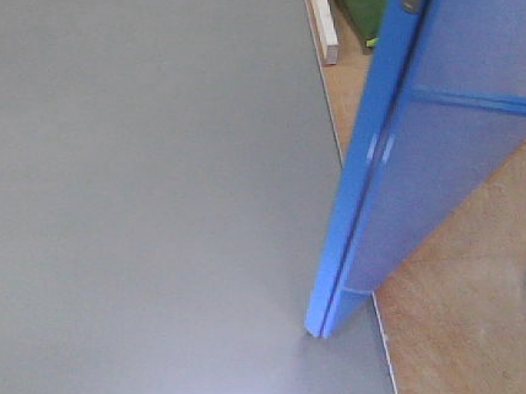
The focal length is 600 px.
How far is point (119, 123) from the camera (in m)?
1.670
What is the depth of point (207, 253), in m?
1.411
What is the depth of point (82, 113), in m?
1.685
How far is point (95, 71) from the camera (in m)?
1.792
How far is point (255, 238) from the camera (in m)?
1.440
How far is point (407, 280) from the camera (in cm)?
135.5
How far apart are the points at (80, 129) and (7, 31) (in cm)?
52.0
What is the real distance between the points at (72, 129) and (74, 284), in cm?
45.3
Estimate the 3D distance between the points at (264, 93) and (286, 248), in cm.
49.5
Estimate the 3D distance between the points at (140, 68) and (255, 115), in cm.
38.5
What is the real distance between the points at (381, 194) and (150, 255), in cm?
65.8
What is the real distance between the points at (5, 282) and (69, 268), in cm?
14.9
